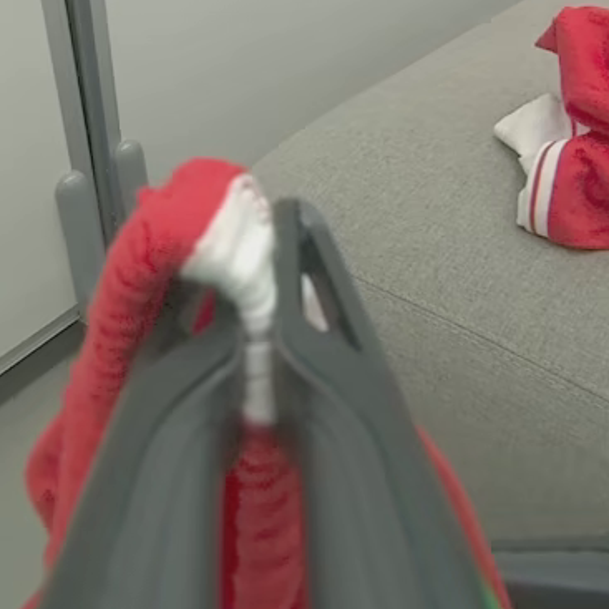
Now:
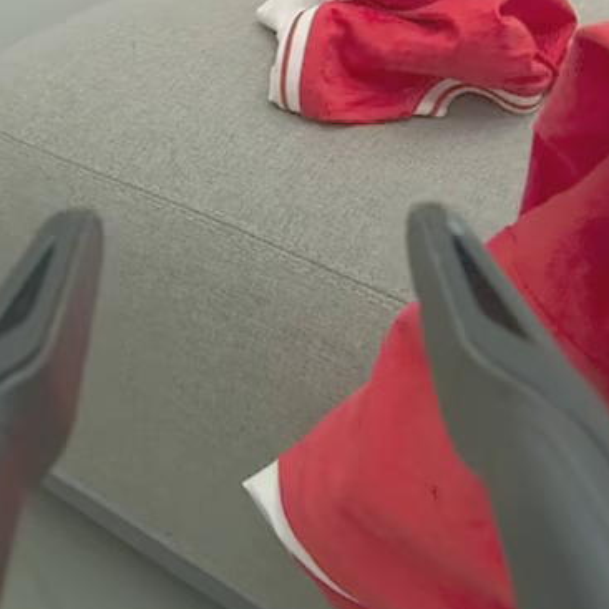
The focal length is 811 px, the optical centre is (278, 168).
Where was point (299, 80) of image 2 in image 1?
[547, 210]
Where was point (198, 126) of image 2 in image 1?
[456, 246]
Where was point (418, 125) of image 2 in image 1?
out of view
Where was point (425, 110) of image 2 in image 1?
out of view
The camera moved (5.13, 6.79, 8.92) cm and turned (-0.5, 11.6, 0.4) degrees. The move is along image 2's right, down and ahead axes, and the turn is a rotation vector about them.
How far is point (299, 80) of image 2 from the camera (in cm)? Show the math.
Match in image 1: (547, 210)
Lens distortion: small
Without the rotation = (547, 210) rotated by (0.5, -11.6, -0.4) degrees = (374, 200)
Disparity in y = 200 - 80 = 120 px
Pixels from centre = 200 - 168 = 32 px
Depth = (focal length × move down - pixels from centre × move ahead) / disparity = (811 × 6.79 - 32 × 8.92) / 120 = (5506.69 - 285.44) / 120 = 5221.25 / 120 = 43.5 cm
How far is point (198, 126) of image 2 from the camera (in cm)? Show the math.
Match in image 1: (456, 246)
Lens distortion: small
Without the rotation = (456, 246) rotated by (0.5, -11.6, -0.4) degrees = (289, 236)
Disparity in y = 236 - 126 = 110 px
Pixels from centre = 236 - 168 = 68 px
Depth = (focal length × move down - pixels from centre × move ahead) / disparity = (811 × 6.79 - 68 × 8.92) / 110 = (5506.69 - 606.56) / 110 = 4900.13 / 110 = 44.5 cm
